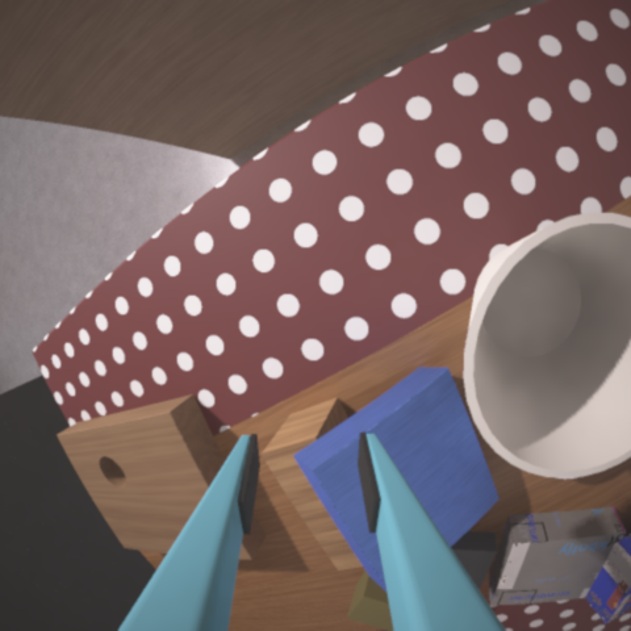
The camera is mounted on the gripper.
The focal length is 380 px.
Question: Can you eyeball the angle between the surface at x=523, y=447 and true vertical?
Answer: 9°

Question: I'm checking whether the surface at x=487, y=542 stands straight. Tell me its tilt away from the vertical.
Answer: 0°

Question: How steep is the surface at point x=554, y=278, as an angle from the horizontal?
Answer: 0°

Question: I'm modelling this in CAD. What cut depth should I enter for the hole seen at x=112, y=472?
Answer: 15 mm

